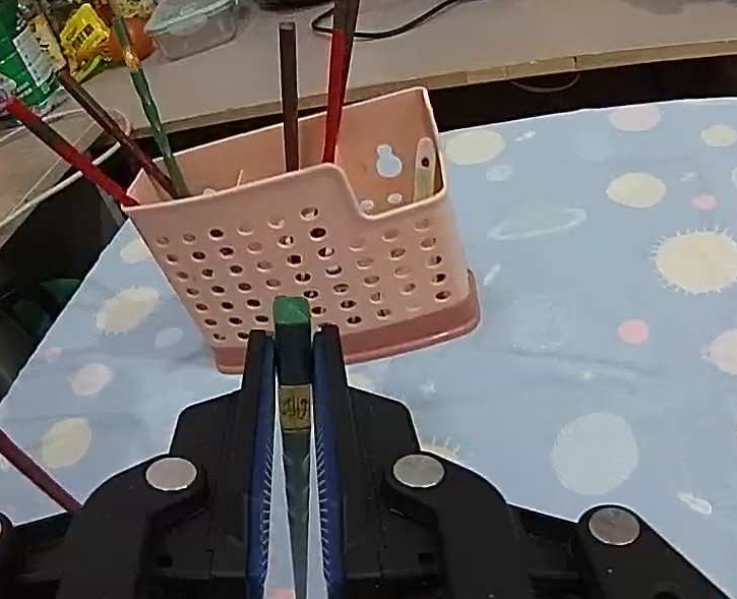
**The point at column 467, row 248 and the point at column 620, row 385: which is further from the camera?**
point at column 467, row 248

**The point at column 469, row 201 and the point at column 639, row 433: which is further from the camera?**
point at column 469, row 201

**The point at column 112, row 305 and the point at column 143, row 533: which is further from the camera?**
point at column 112, row 305

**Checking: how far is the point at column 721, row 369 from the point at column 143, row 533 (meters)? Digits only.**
0.344

